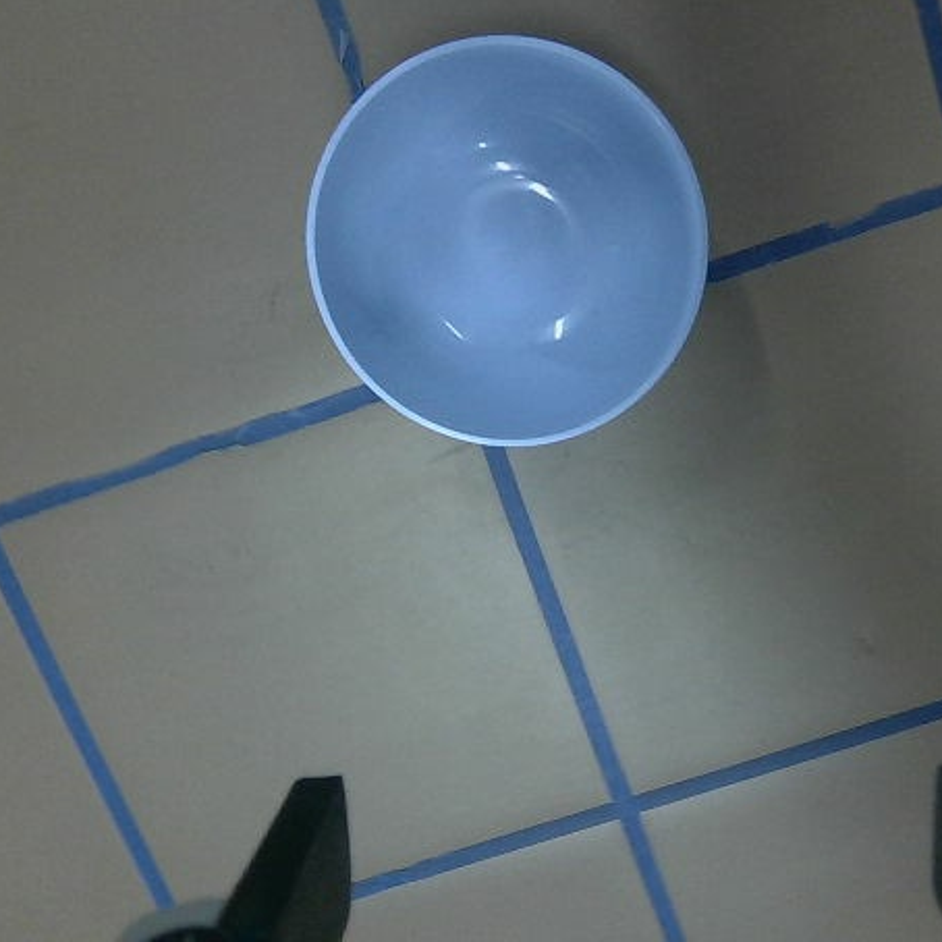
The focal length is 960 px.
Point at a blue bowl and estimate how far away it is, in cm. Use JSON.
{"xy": [505, 227], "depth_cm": 41.9}
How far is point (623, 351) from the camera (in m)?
0.396
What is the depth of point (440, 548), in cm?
45.8
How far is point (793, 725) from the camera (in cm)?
47.8
